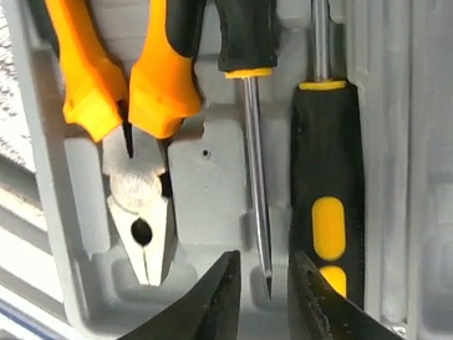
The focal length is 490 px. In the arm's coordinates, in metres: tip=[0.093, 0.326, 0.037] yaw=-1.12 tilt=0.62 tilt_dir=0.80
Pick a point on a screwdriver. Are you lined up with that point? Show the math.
Screwdriver: at (326, 167)
Where the gripper would land if it went straight down: (278, 240)
Gap right in the image ~ 0.017 m
Gap up in the image ~ 0.030 m
Image right, in the arm's axes = (cos(yaw), sin(yaw)) = (cos(-1.12), sin(-1.12)) = (0.436, -0.900)
Image up, in the arm's axes = (-sin(yaw), cos(yaw)) = (0.900, 0.436)
Move = gap right * image right + gap up * image up = 0.017 * (0.436, -0.900) + 0.030 * (0.900, 0.436) = (0.034, -0.002) m
New position = tip + move = (0.093, 0.326) + (0.034, -0.002) = (0.127, 0.324) m
Distance to move = sqrt(0.034**2 + (-0.002)**2) = 0.034 m
Lined up (within 0.02 m)? 0.034 >= 0.02, so no
